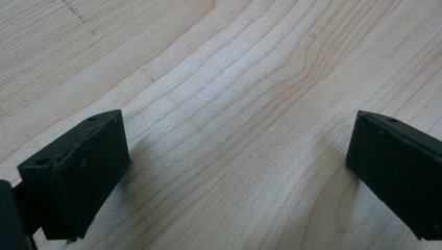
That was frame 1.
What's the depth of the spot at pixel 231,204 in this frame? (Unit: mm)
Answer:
That's 92 mm.
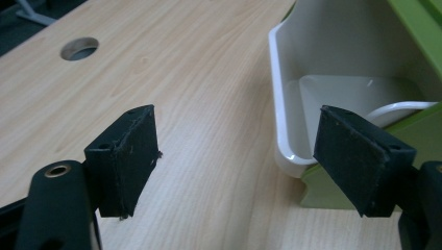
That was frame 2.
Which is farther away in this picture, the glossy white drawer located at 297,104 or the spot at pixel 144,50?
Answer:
My answer is the spot at pixel 144,50.
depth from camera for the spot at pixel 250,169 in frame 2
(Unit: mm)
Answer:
Roughly 198 mm.
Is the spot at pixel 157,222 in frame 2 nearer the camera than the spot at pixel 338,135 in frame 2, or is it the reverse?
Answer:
The spot at pixel 338,135 in frame 2 is closer to the camera.
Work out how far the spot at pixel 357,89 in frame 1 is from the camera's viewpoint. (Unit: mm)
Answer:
Roughly 111 mm from the viewpoint.
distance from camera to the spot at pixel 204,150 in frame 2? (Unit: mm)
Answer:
211 mm from the camera.
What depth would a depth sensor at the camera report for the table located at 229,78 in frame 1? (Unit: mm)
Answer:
About 112 mm from the camera.
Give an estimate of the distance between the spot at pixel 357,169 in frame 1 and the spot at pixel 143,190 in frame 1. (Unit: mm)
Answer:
Roughly 84 mm.
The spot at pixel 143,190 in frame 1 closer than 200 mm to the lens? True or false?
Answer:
true
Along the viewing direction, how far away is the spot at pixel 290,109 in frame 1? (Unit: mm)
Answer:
Around 106 mm.
